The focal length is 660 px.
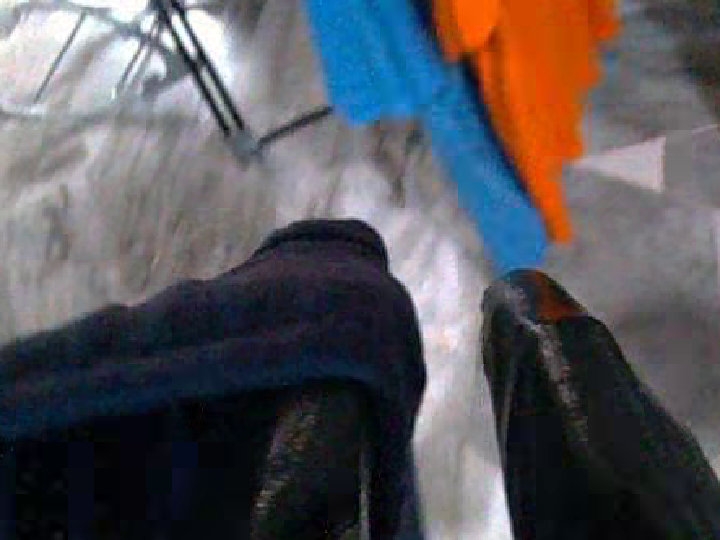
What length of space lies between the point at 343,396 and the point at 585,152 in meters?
0.990

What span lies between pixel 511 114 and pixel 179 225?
75.1 cm

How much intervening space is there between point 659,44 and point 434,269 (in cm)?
52.6

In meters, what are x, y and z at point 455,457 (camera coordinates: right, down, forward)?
(0.117, 0.229, 0.797)

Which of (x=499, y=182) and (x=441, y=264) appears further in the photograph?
(x=441, y=264)

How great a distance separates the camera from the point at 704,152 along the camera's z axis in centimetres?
90.3

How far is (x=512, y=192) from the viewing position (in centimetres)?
76.6

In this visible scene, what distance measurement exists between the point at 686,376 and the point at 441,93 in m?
0.447

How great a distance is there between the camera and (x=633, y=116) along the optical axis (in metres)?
0.983

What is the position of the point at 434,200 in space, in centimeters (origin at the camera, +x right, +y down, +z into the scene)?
(11.8, -10.8, 102.8)

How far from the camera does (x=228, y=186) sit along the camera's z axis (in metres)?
1.234

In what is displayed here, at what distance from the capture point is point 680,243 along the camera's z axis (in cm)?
84.3

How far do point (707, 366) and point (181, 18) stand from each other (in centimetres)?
94.9

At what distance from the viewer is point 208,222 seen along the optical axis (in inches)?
47.12

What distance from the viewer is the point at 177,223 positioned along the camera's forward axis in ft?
4.023

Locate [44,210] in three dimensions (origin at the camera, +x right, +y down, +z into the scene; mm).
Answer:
(-665, -125, 1411)

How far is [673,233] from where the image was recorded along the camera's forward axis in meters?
0.855

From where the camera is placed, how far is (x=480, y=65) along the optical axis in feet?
1.916

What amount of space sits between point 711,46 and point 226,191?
0.843 m
